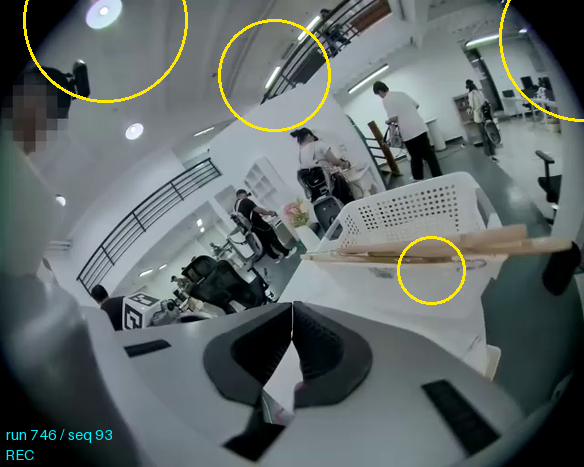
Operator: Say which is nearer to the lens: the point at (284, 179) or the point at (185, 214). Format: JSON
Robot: {"answer": "point at (284, 179)"}
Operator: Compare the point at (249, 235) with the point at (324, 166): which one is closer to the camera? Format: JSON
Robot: {"answer": "point at (324, 166)"}
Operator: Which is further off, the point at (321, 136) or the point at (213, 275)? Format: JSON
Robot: {"answer": "point at (321, 136)"}
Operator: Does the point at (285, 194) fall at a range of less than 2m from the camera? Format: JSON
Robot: {"answer": false}
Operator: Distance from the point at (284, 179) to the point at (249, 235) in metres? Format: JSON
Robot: {"answer_m": 1.35}
